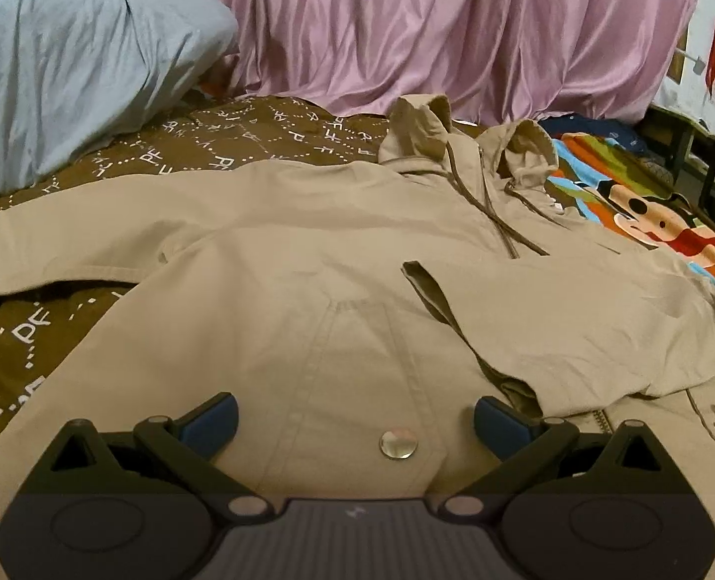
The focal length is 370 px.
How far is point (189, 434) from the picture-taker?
0.09m

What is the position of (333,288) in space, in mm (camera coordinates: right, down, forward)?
(-13, -1, 206)

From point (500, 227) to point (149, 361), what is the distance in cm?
31.2

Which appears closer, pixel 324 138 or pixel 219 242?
pixel 219 242

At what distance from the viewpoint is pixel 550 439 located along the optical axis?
0.262 feet

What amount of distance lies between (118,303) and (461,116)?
1109 mm

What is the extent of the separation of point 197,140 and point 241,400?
0.45 metres

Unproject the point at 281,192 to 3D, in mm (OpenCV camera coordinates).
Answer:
(-67, -87, 316)

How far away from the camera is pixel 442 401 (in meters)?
0.15

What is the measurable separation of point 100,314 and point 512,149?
0.55 meters

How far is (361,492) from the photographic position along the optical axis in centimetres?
11.3

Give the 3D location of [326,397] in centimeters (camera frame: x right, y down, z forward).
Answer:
(-1.3, 4.3, 14.4)

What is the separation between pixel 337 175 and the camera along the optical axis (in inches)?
13.90

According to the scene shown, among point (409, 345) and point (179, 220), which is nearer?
point (409, 345)

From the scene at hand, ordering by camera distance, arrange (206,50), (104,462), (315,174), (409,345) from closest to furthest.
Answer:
(104,462), (409,345), (315,174), (206,50)

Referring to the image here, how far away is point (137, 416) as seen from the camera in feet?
0.38

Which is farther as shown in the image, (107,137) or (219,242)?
(107,137)

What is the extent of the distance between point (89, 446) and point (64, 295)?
0.17 m

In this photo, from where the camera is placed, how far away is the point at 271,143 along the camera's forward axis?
0.47 metres

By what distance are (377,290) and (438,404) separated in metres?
0.08

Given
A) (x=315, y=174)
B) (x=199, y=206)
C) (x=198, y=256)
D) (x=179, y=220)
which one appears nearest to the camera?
(x=198, y=256)

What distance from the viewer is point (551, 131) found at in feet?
3.10

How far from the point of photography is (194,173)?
32.8 centimetres
